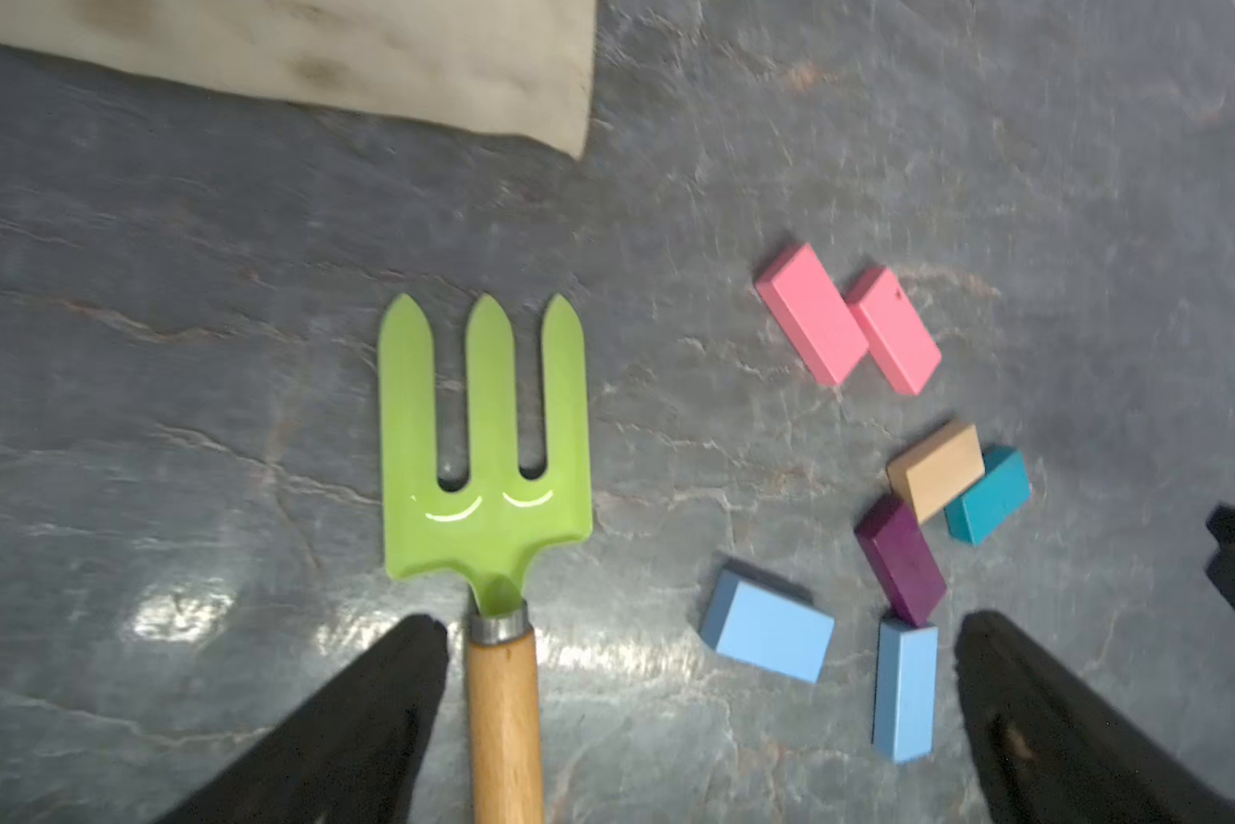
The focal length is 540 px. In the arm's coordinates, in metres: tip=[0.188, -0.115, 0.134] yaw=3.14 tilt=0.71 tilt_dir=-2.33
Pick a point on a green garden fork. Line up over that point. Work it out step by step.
Green garden fork: pixel (479, 529)
Spot straight below the gripper: (527, 493)
Error right in the picture ≈ -0.017 m
Error up in the picture ≈ -0.010 m
Picture right, in the arm's axes = (cos(yaw), sin(yaw)) = (cos(3.14), sin(3.14)) = (-1.000, 0.002)
Picture up, in the arm's axes = (-sin(yaw), cos(yaw)) = (-0.002, -1.000)
Move = error right × picture right + error up × picture up = -0.017 × (-1.000, 0.002) + (-0.010) × (-0.002, -1.000) = (0.017, 0.010) m
Target = tip + move = (0.188, -0.115) + (0.017, 0.010) = (0.205, -0.105) m
Distance to move = √(0.017² + 0.010²) = 0.01972 m
Lined up before moving (within 0.02 m)? 0.01972 < 0.02, so yes
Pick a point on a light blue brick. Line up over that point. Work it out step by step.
Light blue brick: pixel (760, 626)
Spot straight below the gripper: (527, 493)
Error right in the picture ≈ 0.097 m
Error up in the picture ≈ -0.064 m
Picture right, in the arm's axes = (cos(yaw), sin(yaw)) = (cos(3.14), sin(3.14)) = (-1.000, 0.002)
Picture up, in the arm's axes = (-sin(yaw), cos(yaw)) = (-0.002, -1.000)
Move = error right × picture right + error up × picture up = 0.097 × (-1.000, 0.002) + (-0.064) × (-0.002, -1.000) = (-0.097, 0.064) m
Target = tip + move = (0.188, -0.115) + (-0.097, 0.064) = (0.091, -0.051) m
Distance to move = √((-0.097)² + 0.064²) = 0.116 m
Lined up before moving (within 0.02 m)? 0.116 ≥ 0.02, so no
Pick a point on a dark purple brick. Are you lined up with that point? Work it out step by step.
Dark purple brick: pixel (888, 532)
Spot straight below the gripper: (527, 493)
Error right in the picture ≈ 0.178 m
Error up in the picture ≈ -0.039 m
Picture right, in the arm's axes = (cos(yaw), sin(yaw)) = (cos(3.14), sin(3.14)) = (-1.000, 0.002)
Picture up, in the arm's axes = (-sin(yaw), cos(yaw)) = (-0.002, -1.000)
Move = error right × picture right + error up × picture up = 0.178 × (-1.000, 0.002) + (-0.039) × (-0.002, -1.000) = (-0.178, 0.039) m
Target = tip + move = (0.188, -0.115) + (-0.178, 0.039) = (0.010, -0.076) m
Distance to move = √((-0.178)² + 0.039²) = 0.182 m
Lined up (within 0.02 m)? 0.182 ≥ 0.02, so no
